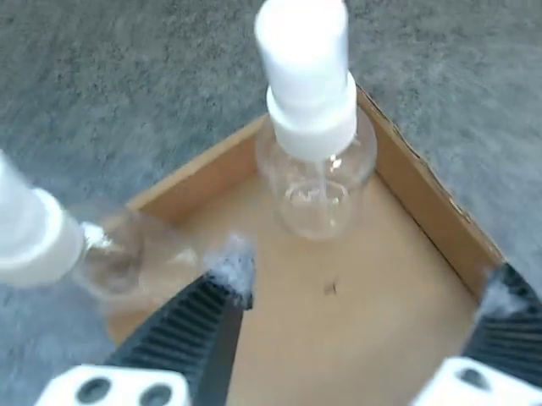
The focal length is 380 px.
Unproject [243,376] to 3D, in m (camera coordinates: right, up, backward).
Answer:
(-0.013, -0.086, -0.189)

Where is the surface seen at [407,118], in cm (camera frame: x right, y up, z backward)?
(7.5, 4.6, -20.9)

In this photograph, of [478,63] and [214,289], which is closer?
[214,289]

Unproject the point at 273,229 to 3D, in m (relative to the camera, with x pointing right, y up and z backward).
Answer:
(0.002, -0.015, -0.203)

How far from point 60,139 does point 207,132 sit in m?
0.10

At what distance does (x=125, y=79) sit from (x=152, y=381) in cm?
21.5

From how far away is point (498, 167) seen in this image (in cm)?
19.6

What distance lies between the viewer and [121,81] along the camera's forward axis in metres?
0.24

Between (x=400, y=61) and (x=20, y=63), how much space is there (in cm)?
24.8

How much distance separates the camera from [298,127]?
93 mm

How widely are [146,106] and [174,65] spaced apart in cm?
3.2

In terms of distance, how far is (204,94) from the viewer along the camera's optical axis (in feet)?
0.76

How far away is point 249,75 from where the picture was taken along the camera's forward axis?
0.23 meters

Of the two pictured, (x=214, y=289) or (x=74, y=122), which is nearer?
(x=214, y=289)

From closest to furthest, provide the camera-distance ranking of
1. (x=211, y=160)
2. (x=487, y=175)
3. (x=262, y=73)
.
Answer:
(x=211, y=160), (x=487, y=175), (x=262, y=73)

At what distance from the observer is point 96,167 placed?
0.758 ft

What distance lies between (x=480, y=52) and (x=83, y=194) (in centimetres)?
24.1

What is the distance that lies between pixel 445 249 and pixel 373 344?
5.6 cm

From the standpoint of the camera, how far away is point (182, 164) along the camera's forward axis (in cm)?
22.3

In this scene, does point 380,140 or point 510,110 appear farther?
point 510,110

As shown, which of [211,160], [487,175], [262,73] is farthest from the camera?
[262,73]

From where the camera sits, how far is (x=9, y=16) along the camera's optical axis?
272 mm

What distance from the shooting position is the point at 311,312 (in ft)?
0.63
